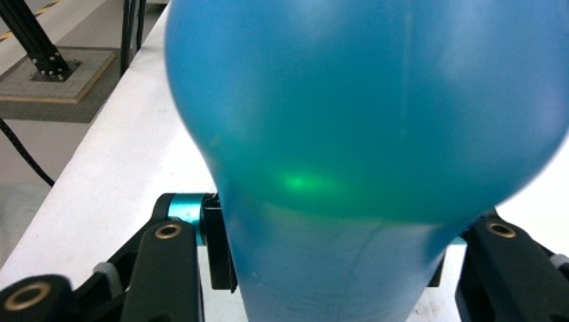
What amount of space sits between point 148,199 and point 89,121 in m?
1.32

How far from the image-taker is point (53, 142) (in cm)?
119.6

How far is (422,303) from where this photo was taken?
0.564 ft

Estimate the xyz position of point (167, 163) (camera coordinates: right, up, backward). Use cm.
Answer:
(-9.7, -0.2, -24.1)

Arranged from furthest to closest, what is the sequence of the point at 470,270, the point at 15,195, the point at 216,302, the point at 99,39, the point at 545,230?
the point at 99,39 > the point at 15,195 > the point at 545,230 > the point at 216,302 > the point at 470,270

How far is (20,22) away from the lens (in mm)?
1261

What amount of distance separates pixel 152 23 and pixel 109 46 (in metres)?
0.30

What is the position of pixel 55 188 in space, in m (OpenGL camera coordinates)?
(-0.176, -0.022, -0.223)

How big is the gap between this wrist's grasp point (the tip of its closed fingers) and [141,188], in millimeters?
164

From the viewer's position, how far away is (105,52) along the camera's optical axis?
1.63m

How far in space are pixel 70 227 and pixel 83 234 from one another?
1.2 cm

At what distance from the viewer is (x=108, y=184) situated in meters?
0.23

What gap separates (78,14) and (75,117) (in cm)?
115.4

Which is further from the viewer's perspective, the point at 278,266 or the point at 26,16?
the point at 26,16

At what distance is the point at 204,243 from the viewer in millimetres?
85

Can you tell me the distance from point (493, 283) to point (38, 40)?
1.83m

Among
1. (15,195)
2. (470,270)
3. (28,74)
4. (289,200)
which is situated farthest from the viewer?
(28,74)

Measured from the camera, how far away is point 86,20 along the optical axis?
6.295 ft

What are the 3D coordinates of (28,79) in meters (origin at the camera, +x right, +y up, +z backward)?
(-1.281, 0.405, -1.454)

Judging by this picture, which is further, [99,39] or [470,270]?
[99,39]

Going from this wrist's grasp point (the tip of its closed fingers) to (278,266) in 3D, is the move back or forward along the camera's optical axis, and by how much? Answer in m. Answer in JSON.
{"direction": "back", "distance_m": 0.047}

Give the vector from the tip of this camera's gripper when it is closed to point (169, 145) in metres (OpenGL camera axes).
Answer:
(-0.108, 0.020, -0.141)

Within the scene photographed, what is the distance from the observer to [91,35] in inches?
70.26

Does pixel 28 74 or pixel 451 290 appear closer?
pixel 451 290

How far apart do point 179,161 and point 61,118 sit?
4.608 ft

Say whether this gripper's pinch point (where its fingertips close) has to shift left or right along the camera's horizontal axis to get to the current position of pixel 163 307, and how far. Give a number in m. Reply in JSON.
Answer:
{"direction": "left", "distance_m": 0.029}

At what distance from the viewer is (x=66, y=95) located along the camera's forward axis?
136.8cm
